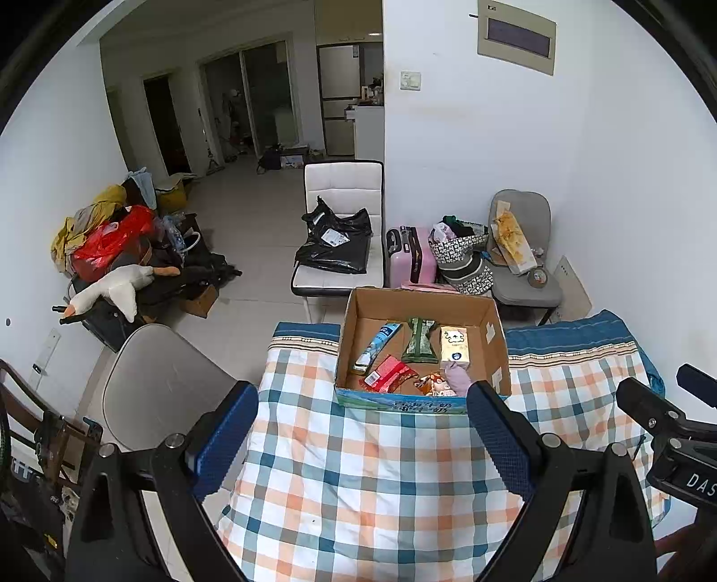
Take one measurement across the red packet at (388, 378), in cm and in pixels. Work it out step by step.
Actual size ~ 6.1 cm
Edge pixels: (378, 366), (397, 388)
Size in the image = sqrt((397 - 378)**2 + (388 - 366)**2) = 29 px
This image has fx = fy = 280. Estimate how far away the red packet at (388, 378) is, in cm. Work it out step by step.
Depth = focal length * actual size / size in the image = 280 * 6.1 / 29 = 58.9 cm
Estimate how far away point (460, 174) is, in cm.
115.2
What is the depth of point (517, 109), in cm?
84.3
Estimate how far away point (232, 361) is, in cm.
142.5
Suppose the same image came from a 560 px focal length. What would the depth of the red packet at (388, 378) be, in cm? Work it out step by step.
Depth = focal length * actual size / size in the image = 560 * 6.1 / 29 = 117.8 cm
